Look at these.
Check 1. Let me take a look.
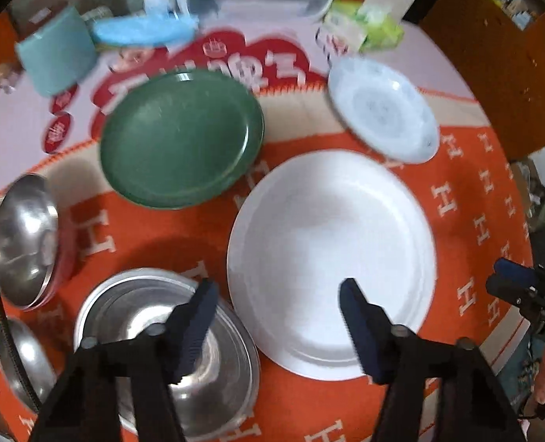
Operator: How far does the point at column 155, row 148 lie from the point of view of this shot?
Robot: 223 millimeters
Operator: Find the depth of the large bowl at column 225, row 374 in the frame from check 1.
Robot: 161 millimeters
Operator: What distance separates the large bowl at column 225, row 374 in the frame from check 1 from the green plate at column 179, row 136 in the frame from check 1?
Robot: 229 millimeters
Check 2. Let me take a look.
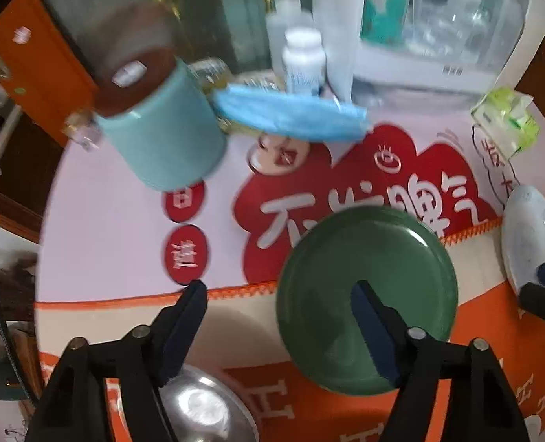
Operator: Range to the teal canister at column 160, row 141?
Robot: 191 millimeters
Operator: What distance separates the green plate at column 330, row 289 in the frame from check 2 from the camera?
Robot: 204 millimeters
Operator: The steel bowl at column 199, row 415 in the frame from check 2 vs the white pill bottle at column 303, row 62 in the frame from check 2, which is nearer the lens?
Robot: the steel bowl
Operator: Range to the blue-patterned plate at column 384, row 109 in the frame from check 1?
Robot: 291 millimeters
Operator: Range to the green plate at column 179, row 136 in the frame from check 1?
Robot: 230 millimeters
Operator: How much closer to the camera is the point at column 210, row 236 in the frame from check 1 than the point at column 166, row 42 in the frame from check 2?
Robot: 65 millimeters
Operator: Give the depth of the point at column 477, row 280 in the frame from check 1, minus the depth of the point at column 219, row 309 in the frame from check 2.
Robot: 53 millimeters
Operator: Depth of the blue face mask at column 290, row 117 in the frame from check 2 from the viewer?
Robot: 248 millimeters
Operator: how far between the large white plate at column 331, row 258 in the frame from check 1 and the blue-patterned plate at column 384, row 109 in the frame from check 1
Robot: 228 millimeters
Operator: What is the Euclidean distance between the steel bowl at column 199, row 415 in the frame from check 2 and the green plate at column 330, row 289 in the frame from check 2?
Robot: 164 millimeters
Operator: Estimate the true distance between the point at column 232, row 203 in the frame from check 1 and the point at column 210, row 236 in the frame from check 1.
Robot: 38 millimeters
